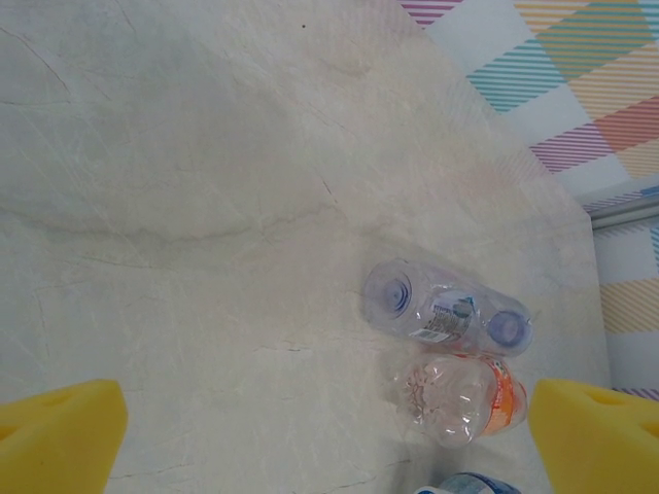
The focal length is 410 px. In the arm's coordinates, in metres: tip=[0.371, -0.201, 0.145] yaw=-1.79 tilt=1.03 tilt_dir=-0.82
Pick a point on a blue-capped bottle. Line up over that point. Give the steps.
Blue-capped bottle: at (424, 303)
Going straight down, the gripper lands at: (134, 395)
Gap right in the picture: about 0.147 m
Gap up in the picture: about 0.052 m
Picture right, in the arm's axes = (cos(yaw), sin(yaw)) = (cos(-1.79), sin(-1.79)) = (-0.217, -0.976)
Picture up, in the arm's axes = (-sin(yaw), cos(yaw)) = (0.976, -0.217)
Move = gap right * picture right + gap up * picture up = 0.147 * (-0.217, -0.976) + 0.052 * (0.976, -0.217) = (0.019, -0.155) m
Target = tip + move = (0.371, -0.201) + (0.019, -0.155) = (0.390, -0.356) m
Distance to move = sqrt(0.019^2 + (-0.155)^2) = 0.156 m
Lined up to begin with (within 0.02 m)? 0.156 >= 0.02, so no
